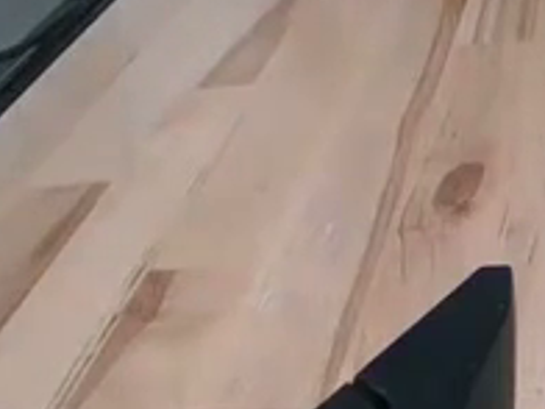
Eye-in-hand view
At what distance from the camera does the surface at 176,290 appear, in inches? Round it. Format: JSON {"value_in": 13}
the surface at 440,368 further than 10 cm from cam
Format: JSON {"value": false}
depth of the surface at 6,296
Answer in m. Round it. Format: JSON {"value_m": 0.37}
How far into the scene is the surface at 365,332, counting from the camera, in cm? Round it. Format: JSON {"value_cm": 29}
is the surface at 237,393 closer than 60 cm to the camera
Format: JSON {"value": true}
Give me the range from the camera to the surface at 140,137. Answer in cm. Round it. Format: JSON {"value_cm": 44}
